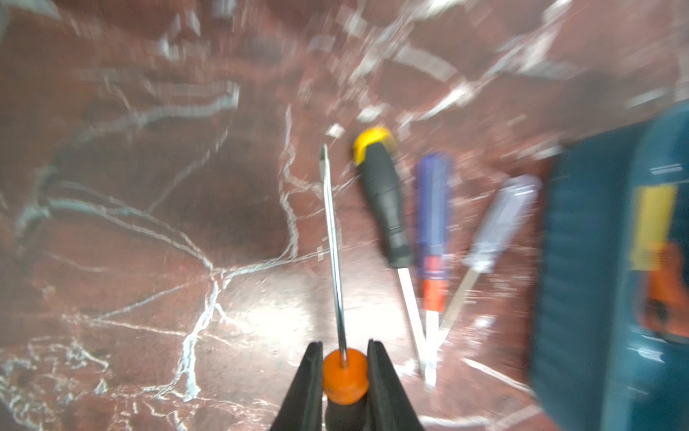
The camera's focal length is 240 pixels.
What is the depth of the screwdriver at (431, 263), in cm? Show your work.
True span ≈ 17.0 cm
Endpoints: (429, 388), (433, 153)
Span in the image = √((433 − 429)² + (388 − 153)²) = 235 px
Depth = focal length × true span / span in the image = 240 × 17.0 / 235 = 17.4 cm
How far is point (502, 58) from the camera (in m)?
0.18
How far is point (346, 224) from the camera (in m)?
0.17
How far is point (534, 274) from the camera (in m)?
0.20
